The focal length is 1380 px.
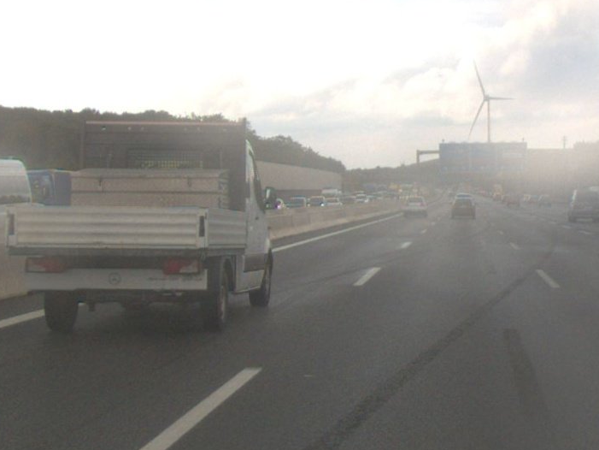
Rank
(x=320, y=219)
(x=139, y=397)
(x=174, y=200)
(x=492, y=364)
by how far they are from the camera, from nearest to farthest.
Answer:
(x=139, y=397) → (x=492, y=364) → (x=174, y=200) → (x=320, y=219)

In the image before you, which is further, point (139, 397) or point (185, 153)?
point (185, 153)

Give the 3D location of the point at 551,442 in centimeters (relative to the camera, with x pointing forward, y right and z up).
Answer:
(871, 160, -133)

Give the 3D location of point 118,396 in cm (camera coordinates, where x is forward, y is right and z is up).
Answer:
(1100, -138, -126)

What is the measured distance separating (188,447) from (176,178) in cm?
652

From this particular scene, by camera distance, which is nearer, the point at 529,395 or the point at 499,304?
the point at 529,395

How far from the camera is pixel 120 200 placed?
15.0m

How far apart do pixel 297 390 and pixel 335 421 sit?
1691 millimetres

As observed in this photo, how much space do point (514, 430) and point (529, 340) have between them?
226 inches

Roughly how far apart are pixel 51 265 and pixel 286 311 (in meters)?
5.95

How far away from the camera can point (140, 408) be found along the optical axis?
1045cm

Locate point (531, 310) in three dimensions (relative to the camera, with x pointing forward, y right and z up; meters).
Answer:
(18.60, 3.15, -1.11)

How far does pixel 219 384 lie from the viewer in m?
11.4

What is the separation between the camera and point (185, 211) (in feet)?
49.0

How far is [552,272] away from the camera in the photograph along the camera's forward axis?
28.3 meters

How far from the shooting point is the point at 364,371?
493 inches

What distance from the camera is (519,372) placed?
40.6 ft

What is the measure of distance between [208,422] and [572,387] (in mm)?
3177

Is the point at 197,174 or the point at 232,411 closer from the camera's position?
the point at 232,411

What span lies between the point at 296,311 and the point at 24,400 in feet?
26.4

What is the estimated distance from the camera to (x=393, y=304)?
19.6 meters

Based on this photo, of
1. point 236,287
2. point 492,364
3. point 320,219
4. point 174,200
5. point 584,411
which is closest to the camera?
point 584,411

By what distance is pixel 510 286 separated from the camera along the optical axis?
24.0 metres
